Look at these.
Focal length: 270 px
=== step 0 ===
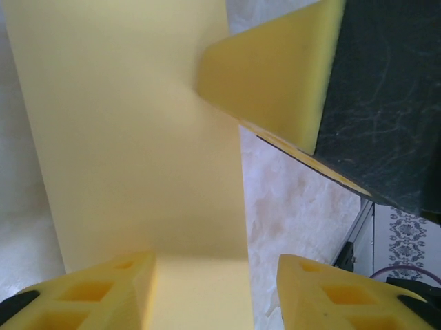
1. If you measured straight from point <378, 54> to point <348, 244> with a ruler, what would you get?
0.510 m
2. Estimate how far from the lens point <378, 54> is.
0.047 m
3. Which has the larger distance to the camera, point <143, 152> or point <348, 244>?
point <348, 244>
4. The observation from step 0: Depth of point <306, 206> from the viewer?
0.330 m
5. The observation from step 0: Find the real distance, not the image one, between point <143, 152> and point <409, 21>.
0.074 m
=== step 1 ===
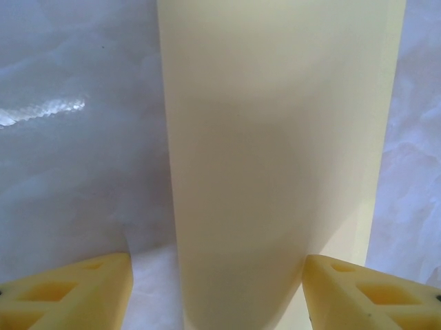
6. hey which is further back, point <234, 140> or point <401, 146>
point <401, 146>
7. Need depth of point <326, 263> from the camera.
0.082 m
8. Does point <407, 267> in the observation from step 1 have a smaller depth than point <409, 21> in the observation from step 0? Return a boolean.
false
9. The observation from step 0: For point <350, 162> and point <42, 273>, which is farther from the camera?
point <42, 273>
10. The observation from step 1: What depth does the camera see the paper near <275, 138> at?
0.091 m
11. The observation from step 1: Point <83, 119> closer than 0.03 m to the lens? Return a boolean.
false
